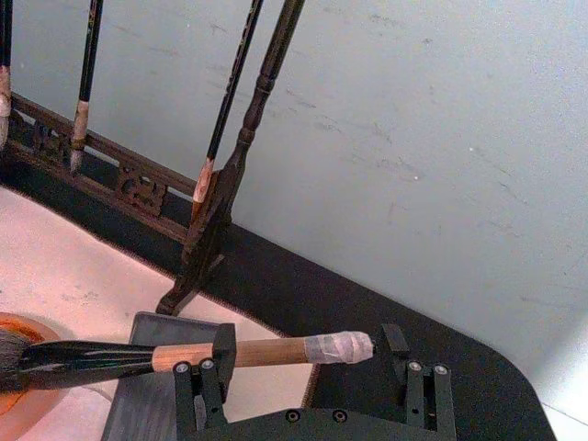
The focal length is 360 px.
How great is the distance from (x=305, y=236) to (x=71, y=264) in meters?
0.264

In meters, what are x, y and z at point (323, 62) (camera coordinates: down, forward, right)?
(-0.174, 0.395, 0.035)

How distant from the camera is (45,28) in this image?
0.474 meters

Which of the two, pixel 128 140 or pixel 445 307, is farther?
pixel 128 140

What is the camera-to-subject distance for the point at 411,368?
0.459ft

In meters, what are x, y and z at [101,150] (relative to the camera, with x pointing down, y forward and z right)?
(-0.062, 0.314, -0.166)

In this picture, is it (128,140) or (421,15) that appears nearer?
(421,15)

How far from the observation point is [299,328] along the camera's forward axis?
1.168 feet

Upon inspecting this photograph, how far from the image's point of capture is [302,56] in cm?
39.9

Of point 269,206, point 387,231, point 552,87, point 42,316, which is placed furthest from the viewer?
point 269,206

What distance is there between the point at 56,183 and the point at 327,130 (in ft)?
1.038

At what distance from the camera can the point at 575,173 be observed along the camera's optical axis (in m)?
0.365

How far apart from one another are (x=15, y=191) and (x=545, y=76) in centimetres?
54.6

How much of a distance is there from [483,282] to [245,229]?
0.305 meters

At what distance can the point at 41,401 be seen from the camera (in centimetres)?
20.9

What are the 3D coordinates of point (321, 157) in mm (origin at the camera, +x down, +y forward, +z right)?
(-75, 432, 35)

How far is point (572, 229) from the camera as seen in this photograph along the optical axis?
1.258ft

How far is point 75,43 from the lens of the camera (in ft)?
1.539

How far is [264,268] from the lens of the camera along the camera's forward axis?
0.425 meters

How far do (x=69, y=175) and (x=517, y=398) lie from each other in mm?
499

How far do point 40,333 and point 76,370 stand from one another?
86 mm

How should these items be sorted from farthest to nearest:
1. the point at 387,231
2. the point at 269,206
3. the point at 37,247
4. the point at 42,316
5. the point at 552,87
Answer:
the point at 269,206
the point at 387,231
the point at 552,87
the point at 37,247
the point at 42,316

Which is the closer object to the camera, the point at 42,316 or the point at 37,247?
the point at 42,316
